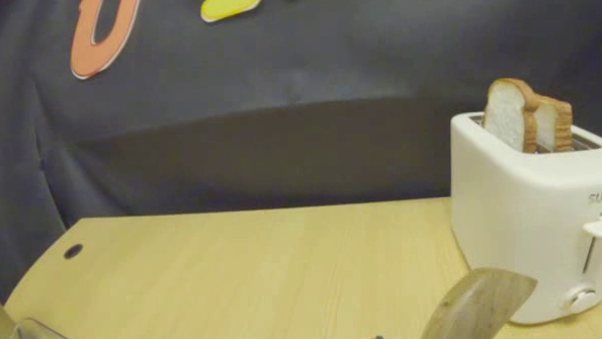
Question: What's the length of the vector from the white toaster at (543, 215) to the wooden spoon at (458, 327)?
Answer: About 13.6 cm.

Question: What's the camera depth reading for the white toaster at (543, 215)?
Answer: About 16.2 cm.

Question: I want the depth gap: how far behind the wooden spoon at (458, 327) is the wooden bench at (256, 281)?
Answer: About 28.4 cm.

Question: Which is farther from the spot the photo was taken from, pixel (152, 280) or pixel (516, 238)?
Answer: Pixel (152, 280).

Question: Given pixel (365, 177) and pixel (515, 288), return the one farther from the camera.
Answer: Pixel (365, 177).

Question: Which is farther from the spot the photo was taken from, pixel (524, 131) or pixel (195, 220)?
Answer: Pixel (195, 220).

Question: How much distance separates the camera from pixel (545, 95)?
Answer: About 31.1 cm.

